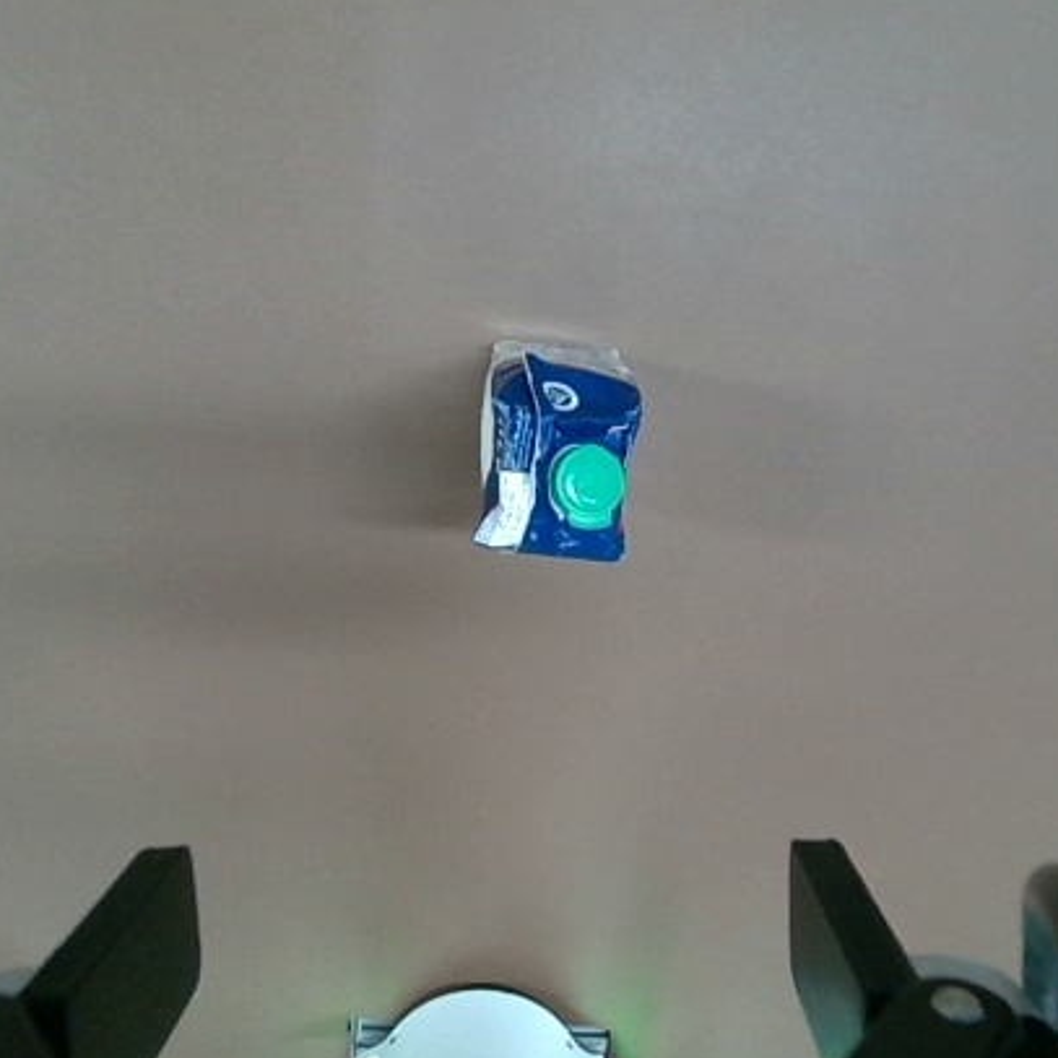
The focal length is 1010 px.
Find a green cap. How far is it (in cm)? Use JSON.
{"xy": [586, 477], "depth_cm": 42.8}
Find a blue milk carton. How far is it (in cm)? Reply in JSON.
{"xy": [562, 404], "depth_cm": 43.9}
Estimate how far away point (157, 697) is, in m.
0.657
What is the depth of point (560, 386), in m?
0.447
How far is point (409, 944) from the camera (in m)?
0.707
